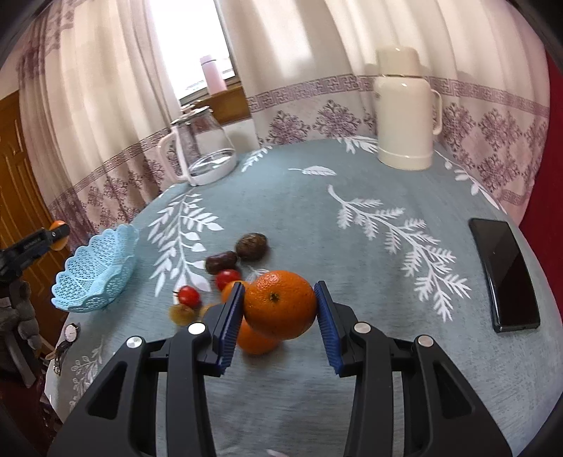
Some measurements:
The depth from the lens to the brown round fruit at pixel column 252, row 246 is 26 cm.
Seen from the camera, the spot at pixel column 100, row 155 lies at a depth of 66 cm.
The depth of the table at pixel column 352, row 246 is 25 cm.
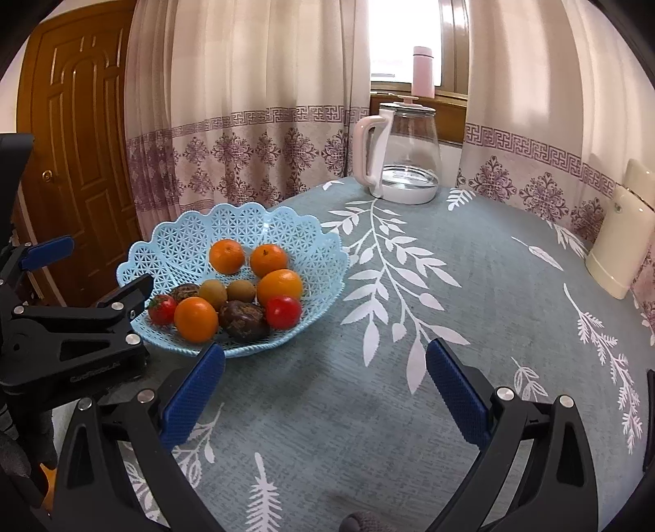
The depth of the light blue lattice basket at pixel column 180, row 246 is 26 cm.
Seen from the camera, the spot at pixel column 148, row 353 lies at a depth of 17 cm.
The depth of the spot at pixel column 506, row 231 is 36 cm.
